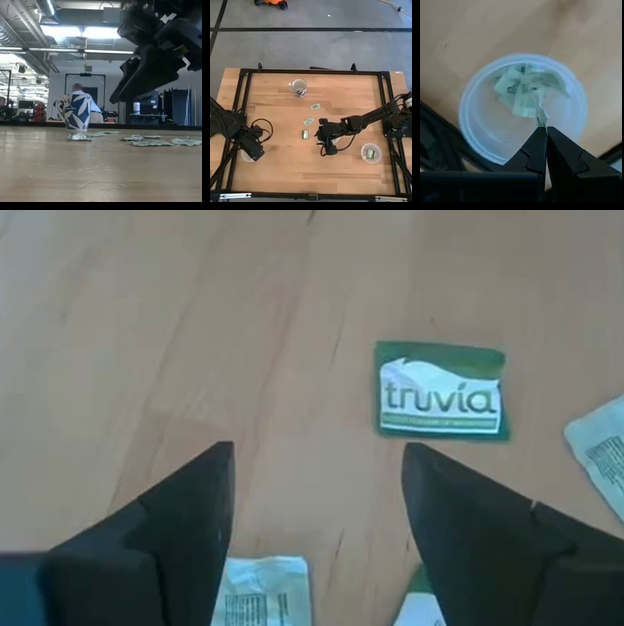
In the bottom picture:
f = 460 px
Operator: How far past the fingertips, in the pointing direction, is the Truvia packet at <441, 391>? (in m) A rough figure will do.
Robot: 0.07 m ahead.
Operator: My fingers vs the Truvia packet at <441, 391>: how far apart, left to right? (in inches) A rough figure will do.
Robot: Looks like 2 in right.
